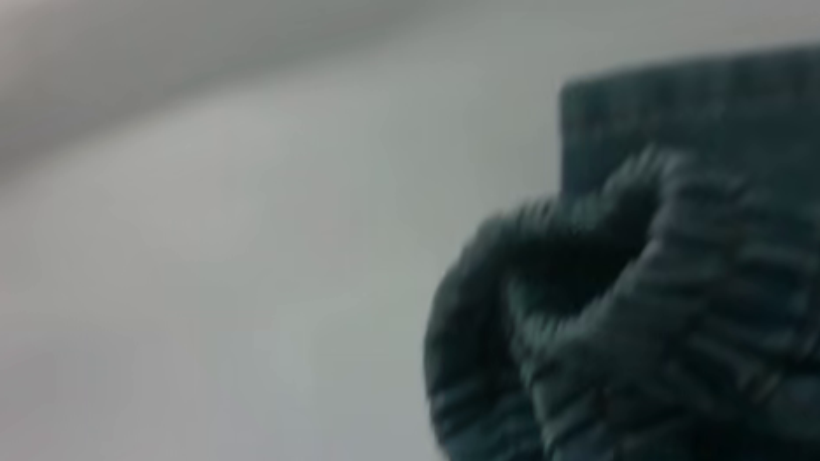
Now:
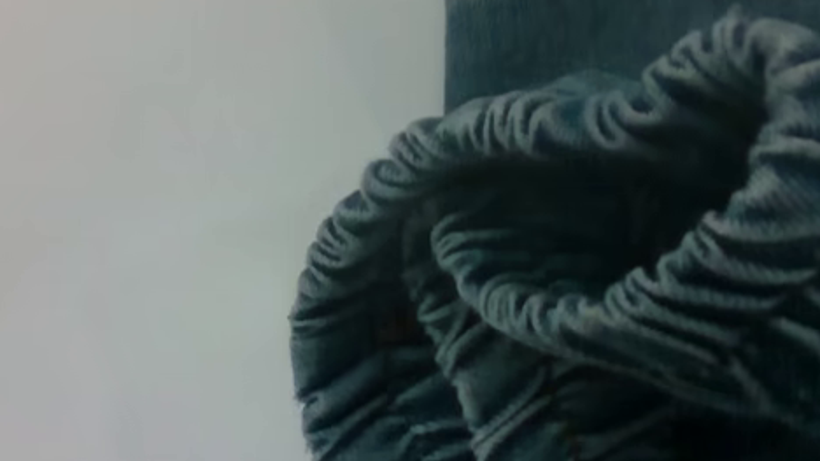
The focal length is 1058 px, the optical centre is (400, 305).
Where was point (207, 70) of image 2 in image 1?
[401, 185]
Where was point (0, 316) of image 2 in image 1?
[258, 345]
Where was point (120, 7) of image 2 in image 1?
[348, 145]
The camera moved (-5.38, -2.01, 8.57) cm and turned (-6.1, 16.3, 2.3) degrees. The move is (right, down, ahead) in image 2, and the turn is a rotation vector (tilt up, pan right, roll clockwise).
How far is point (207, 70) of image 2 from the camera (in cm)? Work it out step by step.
Same point in image 1: (401, 185)
Lens distortion: small
Corrected for the turn = (401, 185) rotated by (6.1, -16.3, -2.3) degrees = (81, 67)
Parallax in x = 81 − 207 = -126 px
Pixels from centre = 81 − 400 = -319 px
Depth = (focal length × move right − pixels from centre × move ahead) ÷ parallax = (1058 × (-5.38) − (-319) × 8.57) ÷ (-126) = (-5692.04 − (-2733.83)) ÷ (-126) = -2958.21 ÷ (-126) = 23.5 cm
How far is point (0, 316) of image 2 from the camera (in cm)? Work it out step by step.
Same point in image 1: (258, 345)
Lens distortion: small
Corrected for the turn = (258, 345) rotated by (6.1, -16.3, -2.3) degrees = (-71, 243)
Parallax in y = 243 − 316 = -73 px
Pixels from centre = 243 − 305 = -62 px
Depth = (focal length × move down − pixels from centre × move ahead) ÷ parallax = (1058 × (-2.01) − (-62) × 8.57) ÷ (-73) = (-2126.58 − (-531.34)) ÷ (-73) = -1595.24 ÷ (-73) = 21.9 cm
